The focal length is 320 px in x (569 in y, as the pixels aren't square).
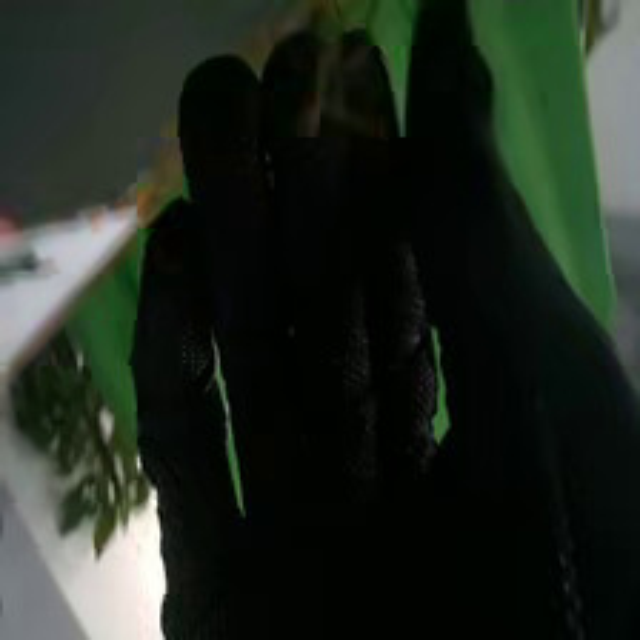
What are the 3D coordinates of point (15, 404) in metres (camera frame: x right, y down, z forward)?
(-2.303, 0.365, 2.401)

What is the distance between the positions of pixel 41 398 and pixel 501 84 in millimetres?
3187

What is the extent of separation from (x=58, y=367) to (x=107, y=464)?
0.577 meters

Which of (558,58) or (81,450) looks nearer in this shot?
(558,58)

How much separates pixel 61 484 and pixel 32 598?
1.491 ft

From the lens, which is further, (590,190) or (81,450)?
(81,450)

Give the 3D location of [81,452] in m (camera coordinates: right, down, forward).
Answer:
(-1.936, 0.609, 2.563)

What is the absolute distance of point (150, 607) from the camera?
9.737 feet

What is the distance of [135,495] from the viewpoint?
9.233 ft

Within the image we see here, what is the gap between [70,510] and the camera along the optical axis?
2525 millimetres

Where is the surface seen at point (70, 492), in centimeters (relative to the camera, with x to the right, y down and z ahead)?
(-202.8, 79.0, 256.3)

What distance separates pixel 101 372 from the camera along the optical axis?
1.283 meters

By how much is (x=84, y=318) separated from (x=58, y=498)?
185.0 centimetres

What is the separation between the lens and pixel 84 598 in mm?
2451

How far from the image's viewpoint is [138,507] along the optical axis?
9.380 ft

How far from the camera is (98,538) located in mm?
2624

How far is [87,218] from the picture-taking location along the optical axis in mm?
286

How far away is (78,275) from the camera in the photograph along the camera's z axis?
37.7 centimetres

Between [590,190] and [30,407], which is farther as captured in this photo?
[30,407]

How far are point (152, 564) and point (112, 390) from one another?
92.35 inches

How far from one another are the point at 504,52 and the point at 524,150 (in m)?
0.232
